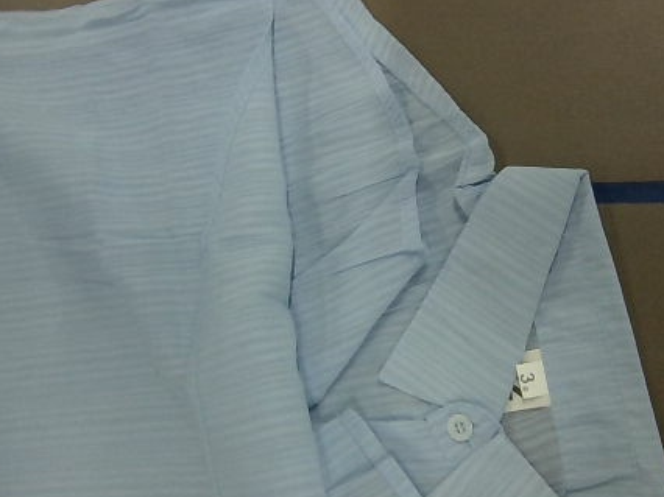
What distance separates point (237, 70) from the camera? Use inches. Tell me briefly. Around 16.1 inches.
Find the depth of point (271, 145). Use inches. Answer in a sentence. Its depth is about 15.2 inches.
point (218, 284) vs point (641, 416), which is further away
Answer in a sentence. That's point (218, 284).
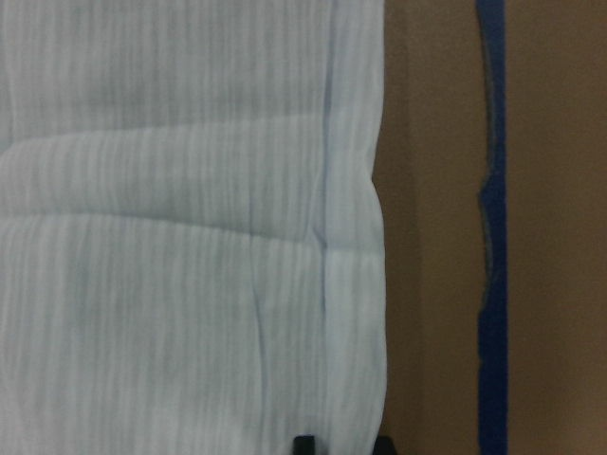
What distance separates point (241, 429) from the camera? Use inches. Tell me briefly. Around 5.9 inches.
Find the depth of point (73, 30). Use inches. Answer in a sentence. Its depth is about 6.0 inches.
